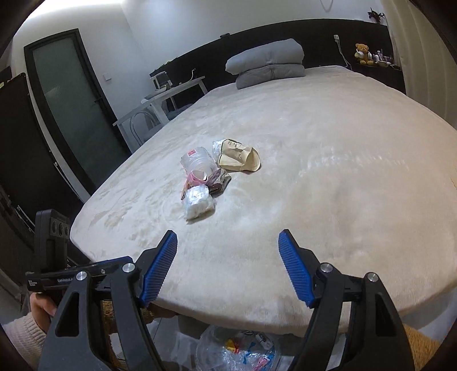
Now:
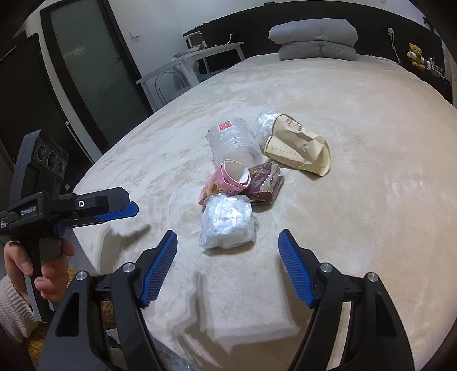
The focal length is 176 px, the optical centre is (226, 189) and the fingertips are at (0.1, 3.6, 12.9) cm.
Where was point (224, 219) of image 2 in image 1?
[194, 196]
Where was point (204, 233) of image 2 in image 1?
[186, 209]
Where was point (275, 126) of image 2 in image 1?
[222, 148]
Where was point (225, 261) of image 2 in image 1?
[200, 223]
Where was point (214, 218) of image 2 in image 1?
[190, 197]
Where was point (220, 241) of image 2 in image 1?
[194, 210]
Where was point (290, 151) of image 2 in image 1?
[232, 160]
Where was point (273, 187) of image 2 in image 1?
[222, 181]
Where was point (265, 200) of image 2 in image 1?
[217, 188]
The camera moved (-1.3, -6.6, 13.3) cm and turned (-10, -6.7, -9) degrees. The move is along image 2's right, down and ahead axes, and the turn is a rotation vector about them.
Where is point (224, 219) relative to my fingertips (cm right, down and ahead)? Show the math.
Match in image 1: (194, 196)
Lens distortion: small
With the camera's turn undone = (194, 196) rotated by (10, 6.7, 9) degrees = (216, 162)
Disparity in y = 162 - 219 = -57 px
Pixels from centre = 162 - 189 = -27 px
Depth = (focal length * move down - pixels from centre * move ahead) / disparity = (176 * (-6.6) - (-27) * 13.3) / (-57) = (-1161.6 - (-359.1)) / (-57) = -802.5 / (-57) = 14.1 cm
Right of the camera = (x - centre x) * depth / focal length = (224 - 226) * 14.1 / 176 = -0.2 cm
Down from the camera = (y - centre y) * depth / focal length = (219 - 189) * 14.1 / 176 = 2.4 cm
Offset = (right, down, depth) - fingertips = (-0.2, 2.4, 14.1) - (0.1, 3.6, 12.9) = (-0.3, -1.2, 1.2) cm
Would the fingertips close on that exact spot? maybe
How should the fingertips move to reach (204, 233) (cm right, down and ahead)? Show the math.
Match in image 1: (186, 209)
Lens distortion: small
With the camera's turn undone = (186, 209) rotated by (10, 6.7, 9) degrees = (207, 173)
Disparity in y = 173 - 233 = -60 px
Pixels from centre = 173 - 189 = -16 px
Depth = (focal length * move down - pixels from centre * move ahead) / disparity = (176 * (-6.6) - (-16) * 13.3) / (-60) = (-1161.6 - (-212.8)) / (-60) = -948.8 / (-60) = 15.8 cm
Right of the camera ~ -2.0 cm
Down from the camera ~ 4.1 cm
Offset = (right, down, depth) - fingertips = (-2.0, 4.1, 15.8) - (0.1, 3.6, 12.9) = (-2.1, 0.5, 2.9) cm
Would the fingertips close on that exact spot? no
